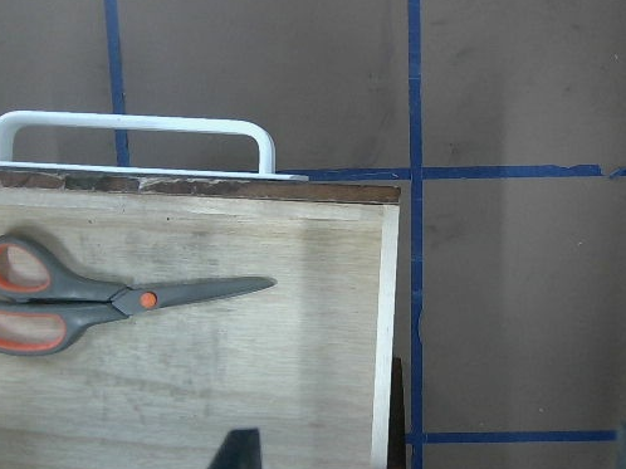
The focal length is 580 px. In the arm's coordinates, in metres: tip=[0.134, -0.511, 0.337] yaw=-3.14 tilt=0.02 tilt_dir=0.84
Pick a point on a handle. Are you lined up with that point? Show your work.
Handle: pixel (13, 122)
Where the gripper would land: (413, 248)
Error right in the image ≈ -0.231 m
Error up in the image ≈ 0.100 m
Image right, in the arm's axes = (cos(yaw), sin(yaw)) = (cos(-3.14), sin(-3.14)) = (-1.000, -0.002)
Image up, in the arm's axes = (-sin(yaw), cos(yaw)) = (0.002, -1.000)
Move = error right × image right + error up × image up = -0.231 × (-1.000, -0.002) + 0.100 × (0.002, -1.000) = (0.231, -0.100) m
New position = tip + move = (0.134, -0.511) + (0.231, -0.100) = (0.365, -0.611) m
Distance to move = √(0.231² + (-0.100)²) = 0.252 m
Lined up (within 0.02 m)? 0.252 ≥ 0.02, so no
